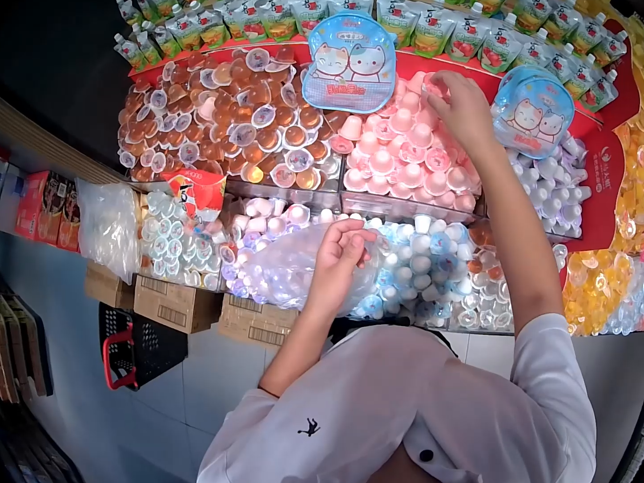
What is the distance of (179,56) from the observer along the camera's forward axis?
0.454m

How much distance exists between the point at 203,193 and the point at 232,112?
0.562 ft

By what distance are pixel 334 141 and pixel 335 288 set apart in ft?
0.946

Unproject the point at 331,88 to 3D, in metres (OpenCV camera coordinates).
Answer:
(0.009, -0.252, 0.403)

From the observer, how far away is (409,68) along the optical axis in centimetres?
44.7

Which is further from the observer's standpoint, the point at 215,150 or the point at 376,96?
the point at 215,150

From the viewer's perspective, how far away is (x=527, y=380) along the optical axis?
8.85 inches

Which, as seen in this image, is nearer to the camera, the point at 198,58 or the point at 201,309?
the point at 198,58

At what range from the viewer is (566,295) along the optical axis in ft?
1.653

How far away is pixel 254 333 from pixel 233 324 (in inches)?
3.77

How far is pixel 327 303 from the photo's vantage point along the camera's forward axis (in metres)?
0.368

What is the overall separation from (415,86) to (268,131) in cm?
29.7

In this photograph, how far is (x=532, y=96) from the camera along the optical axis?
31.4 centimetres

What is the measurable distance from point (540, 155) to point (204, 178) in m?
0.706

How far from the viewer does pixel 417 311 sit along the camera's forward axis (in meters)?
0.626

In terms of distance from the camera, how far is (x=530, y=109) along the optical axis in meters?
0.334

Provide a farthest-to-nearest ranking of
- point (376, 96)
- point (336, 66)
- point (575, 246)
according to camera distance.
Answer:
point (575, 246) > point (376, 96) > point (336, 66)

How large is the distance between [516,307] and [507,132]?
31.5cm

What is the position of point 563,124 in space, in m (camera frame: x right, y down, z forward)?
(0.447, -0.225, 0.327)

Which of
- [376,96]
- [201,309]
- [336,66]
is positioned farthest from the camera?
[201,309]

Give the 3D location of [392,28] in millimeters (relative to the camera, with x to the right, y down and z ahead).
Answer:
(109, -372, 358)

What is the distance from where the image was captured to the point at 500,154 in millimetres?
311
